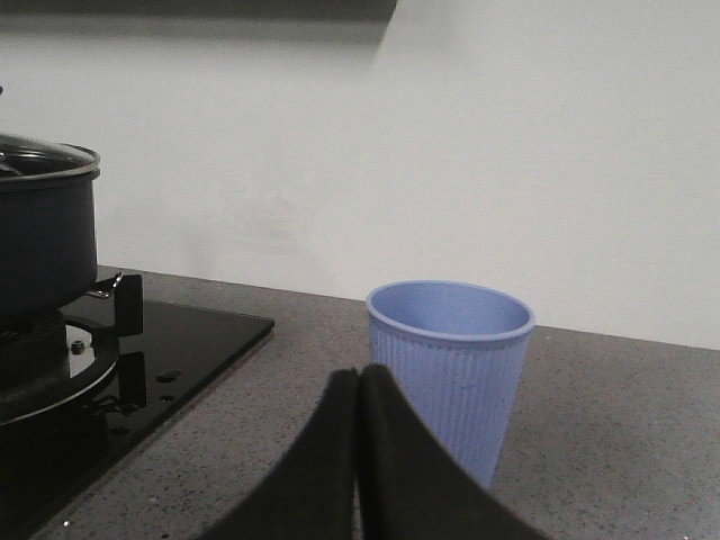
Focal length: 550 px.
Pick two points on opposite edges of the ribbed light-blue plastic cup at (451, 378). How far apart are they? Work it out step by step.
Physical span ≈ 7.0 cm
Edge pixels: (372, 357), (514, 395)
Span in pixels = √((514 − 372)² + (395 − 357)²) = 147 px
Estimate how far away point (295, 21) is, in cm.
55.5
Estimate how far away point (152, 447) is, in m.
0.327
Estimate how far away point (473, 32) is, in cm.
51.5
